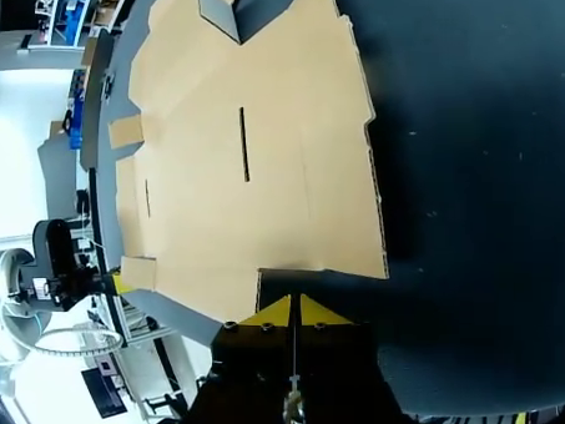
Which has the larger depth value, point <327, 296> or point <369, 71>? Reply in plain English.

Point <327, 296>, it's more distant.

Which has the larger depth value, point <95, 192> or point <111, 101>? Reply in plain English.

Point <95, 192>, it's more distant.

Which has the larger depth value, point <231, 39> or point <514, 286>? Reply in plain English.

Point <231, 39>, it's more distant.

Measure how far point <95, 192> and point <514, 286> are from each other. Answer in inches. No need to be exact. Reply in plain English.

Looks like 60 inches.

